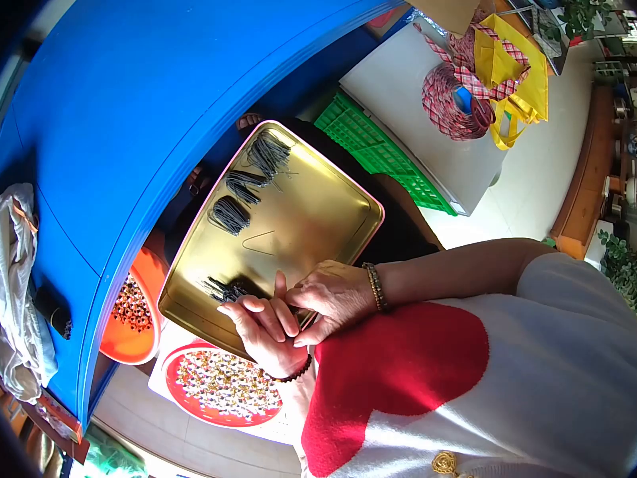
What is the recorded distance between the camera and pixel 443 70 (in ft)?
1.318

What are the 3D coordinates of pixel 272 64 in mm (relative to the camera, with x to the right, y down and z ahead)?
(-57, -201, 228)

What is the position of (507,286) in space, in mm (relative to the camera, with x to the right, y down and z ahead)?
(196, 50, 195)

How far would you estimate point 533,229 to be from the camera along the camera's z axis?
114.3cm

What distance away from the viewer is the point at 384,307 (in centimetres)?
25.4

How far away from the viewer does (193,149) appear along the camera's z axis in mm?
242

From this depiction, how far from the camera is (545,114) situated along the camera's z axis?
1.271 feet

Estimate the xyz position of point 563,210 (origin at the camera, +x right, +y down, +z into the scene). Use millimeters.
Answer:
(1952, -235, 1193)

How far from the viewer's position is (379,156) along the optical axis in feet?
2.188

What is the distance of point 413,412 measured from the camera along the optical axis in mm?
126

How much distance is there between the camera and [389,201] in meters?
0.449

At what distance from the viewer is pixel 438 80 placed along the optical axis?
0.407 m

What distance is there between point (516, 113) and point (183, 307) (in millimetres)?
949
